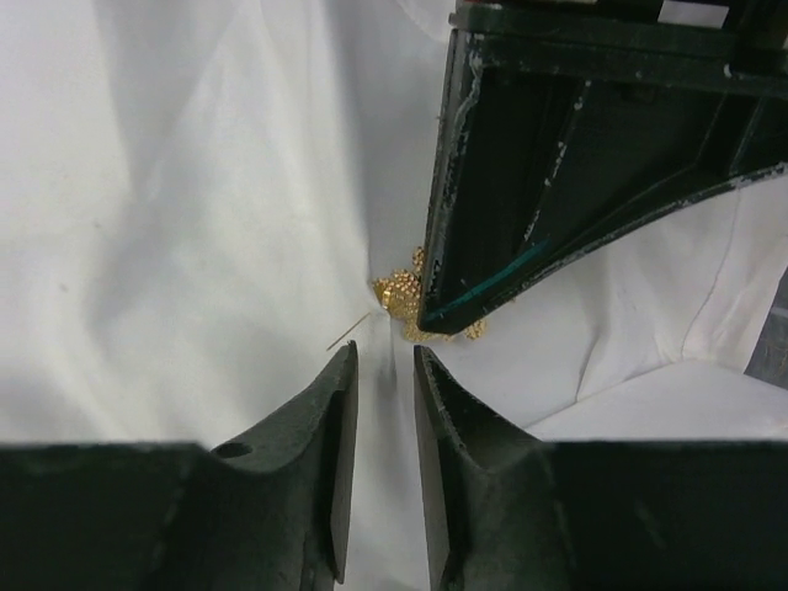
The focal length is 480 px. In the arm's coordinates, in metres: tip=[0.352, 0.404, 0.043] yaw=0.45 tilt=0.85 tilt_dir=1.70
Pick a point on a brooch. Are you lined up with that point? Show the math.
Brooch: at (397, 293)
Where the gripper would land, going straight down: (363, 350)
Offset right in the image ≈ 0.008 m
Offset up in the image ≈ 0.021 m
Image right, in the arm's axes = (cos(yaw), sin(yaw)) = (cos(0.45), sin(0.45)) = (0.900, 0.435)
Image up, in the arm's axes = (-sin(yaw), cos(yaw)) = (-0.435, 0.900)
Move = offset right × image right + offset up × image up = 0.008 × (0.900, 0.435) + 0.021 × (-0.435, 0.900) = (-0.002, 0.022) m
Target = tip + move = (0.352, 0.404) + (-0.002, 0.022) = (0.350, 0.426) m
Distance to move = √((-0.002)² + 0.022²) = 0.022 m
Lined up (within 0.02 m)? 0.022 ≥ 0.02, so no
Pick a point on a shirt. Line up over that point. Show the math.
Shirt: at (185, 246)
Where the gripper would land, going straight down: (363, 350)
Offset right in the image ≈ -0.058 m
Offset up in the image ≈ 0.037 m
Image right, in the arm's axes = (cos(yaw), sin(yaw)) = (cos(0.45), sin(0.45)) = (0.900, 0.435)
Image up, in the arm's axes = (-sin(yaw), cos(yaw)) = (-0.435, 0.900)
Move = offset right × image right + offset up × image up = -0.058 × (0.900, 0.435) + 0.037 × (-0.435, 0.900) = (-0.068, 0.008) m
Target = tip + move = (0.352, 0.404) + (-0.068, 0.008) = (0.284, 0.412) m
Distance to move = √((-0.068)² + 0.008²) = 0.068 m
Lined up before moving (within 0.02 m)? 0.068 ≥ 0.02, so no
